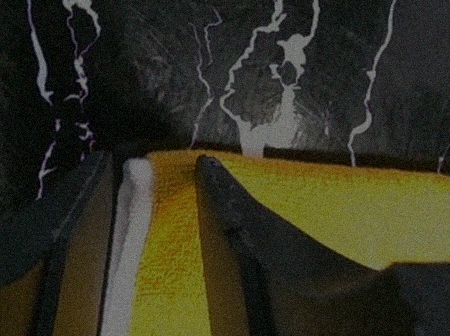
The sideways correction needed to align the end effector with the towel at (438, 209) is 9 cm right.
